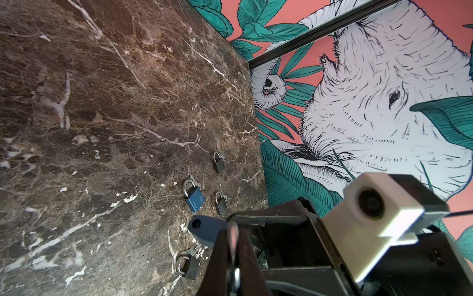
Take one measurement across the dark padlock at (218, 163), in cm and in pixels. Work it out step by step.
Actual span ≈ 5.2 cm
Opposite edges: (217, 153), (220, 173)
Apparent span = √((220 - 217)² + (173 - 153)²) = 20 px
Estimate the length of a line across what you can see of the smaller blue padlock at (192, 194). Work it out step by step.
Actual span ≈ 6.2 cm
Opposite edges: (186, 180), (199, 208)
Apparent span = √((199 - 186)² + (208 - 180)²) = 31 px
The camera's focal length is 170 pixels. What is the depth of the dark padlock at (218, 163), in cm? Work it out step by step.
Distance from the camera = focal length · actual span / apparent span = 170 · 5.2 / 20 = 44.2 cm
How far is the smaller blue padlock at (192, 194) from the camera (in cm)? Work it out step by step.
Distance from the camera = focal length · actual span / apparent span = 170 · 6.2 / 31 = 34.0 cm
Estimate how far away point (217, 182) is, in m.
0.443
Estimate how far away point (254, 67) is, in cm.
83.2
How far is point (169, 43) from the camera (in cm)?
37.9
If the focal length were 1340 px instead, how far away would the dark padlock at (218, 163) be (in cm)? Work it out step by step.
Distance from the camera = focal length · actual span / apparent span = 1340 · 5.2 / 20 = 348.4 cm
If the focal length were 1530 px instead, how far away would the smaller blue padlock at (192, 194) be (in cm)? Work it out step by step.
Distance from the camera = focal length · actual span / apparent span = 1530 · 6.2 / 31 = 306.0 cm
